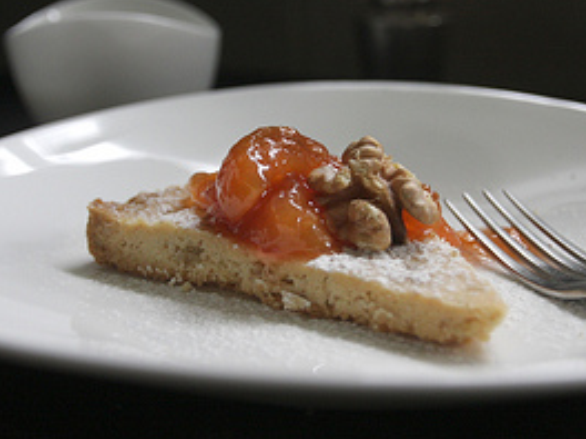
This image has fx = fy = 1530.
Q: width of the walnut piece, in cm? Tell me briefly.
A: Just about 2.2 centimeters.
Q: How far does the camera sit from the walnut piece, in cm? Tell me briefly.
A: About 36.5 centimeters.
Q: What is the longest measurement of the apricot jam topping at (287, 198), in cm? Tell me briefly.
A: Best guess, 6.9 centimeters.
